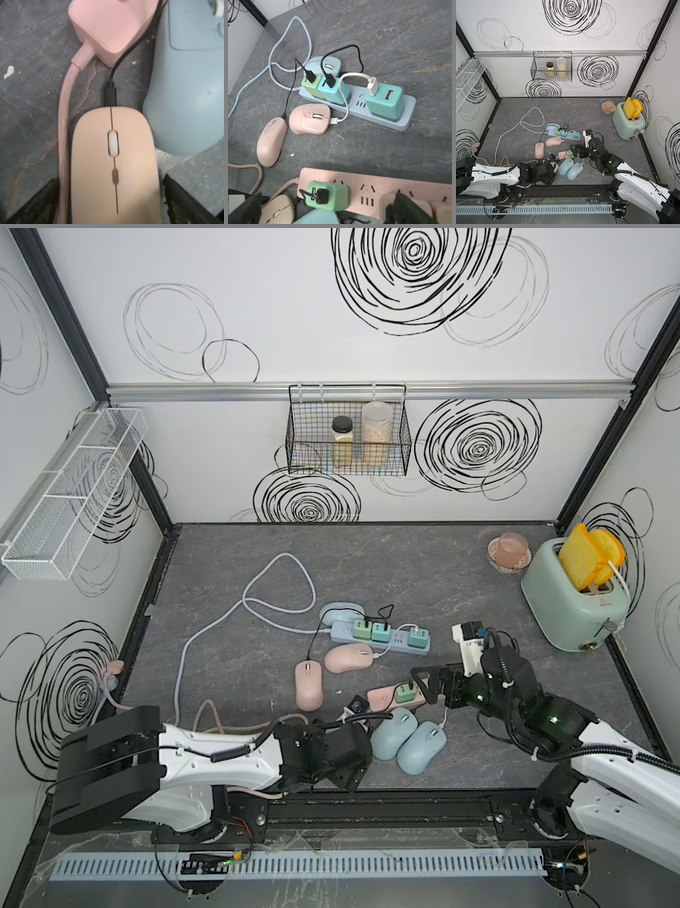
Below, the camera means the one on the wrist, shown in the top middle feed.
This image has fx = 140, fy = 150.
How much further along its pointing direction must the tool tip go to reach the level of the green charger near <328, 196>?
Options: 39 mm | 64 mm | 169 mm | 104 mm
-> 39 mm
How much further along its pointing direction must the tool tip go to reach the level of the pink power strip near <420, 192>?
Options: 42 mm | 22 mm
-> 42 mm
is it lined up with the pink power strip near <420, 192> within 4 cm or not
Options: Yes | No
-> No
